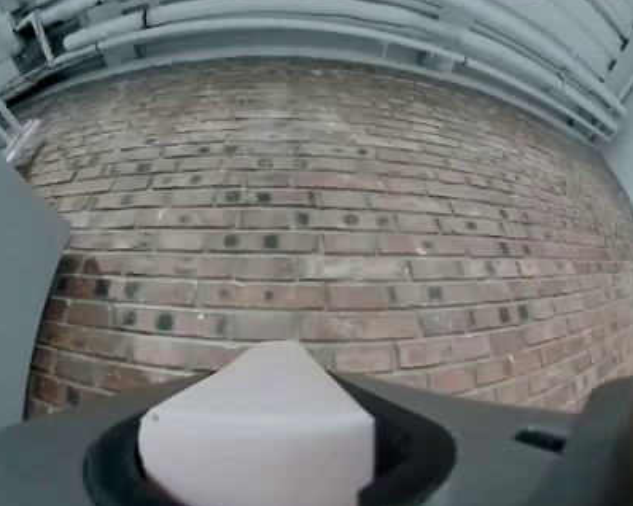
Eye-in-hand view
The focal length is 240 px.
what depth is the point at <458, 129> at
0.86 m

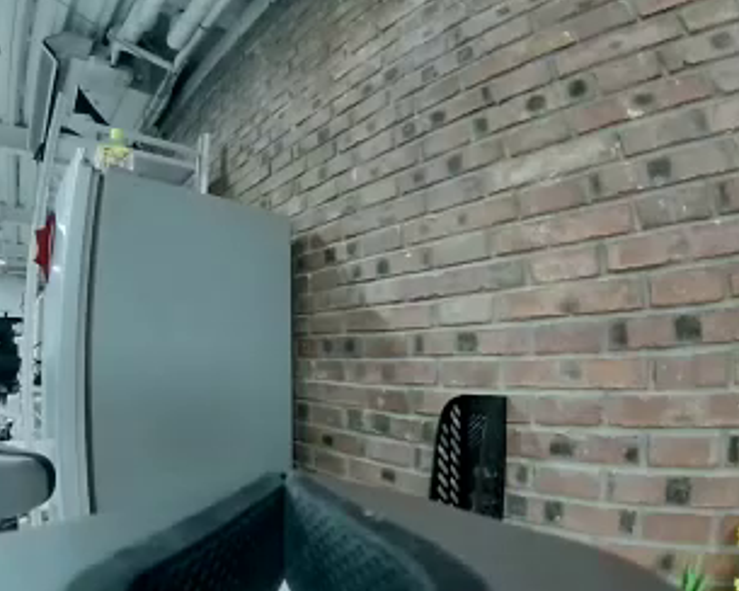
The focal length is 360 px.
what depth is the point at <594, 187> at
0.57 m

